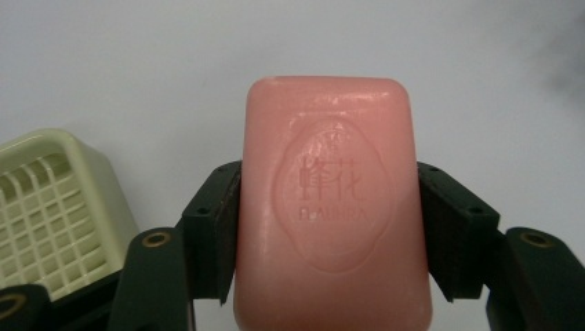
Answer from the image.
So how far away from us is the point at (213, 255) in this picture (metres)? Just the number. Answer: 0.069
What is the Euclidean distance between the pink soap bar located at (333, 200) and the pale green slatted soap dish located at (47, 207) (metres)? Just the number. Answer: 0.172
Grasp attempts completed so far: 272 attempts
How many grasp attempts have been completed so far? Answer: 272 grasp attempts have been completed so far.
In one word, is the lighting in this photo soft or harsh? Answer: Soft
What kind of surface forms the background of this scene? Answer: The background is a plain, whitish surface.
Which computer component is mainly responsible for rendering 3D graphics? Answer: The graphics processing unit (GPU)
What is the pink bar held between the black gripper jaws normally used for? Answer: Washing hands or body
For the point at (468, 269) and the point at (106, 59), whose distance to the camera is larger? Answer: point at (106, 59)
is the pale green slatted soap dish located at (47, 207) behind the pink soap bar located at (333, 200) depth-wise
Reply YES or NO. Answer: YES.
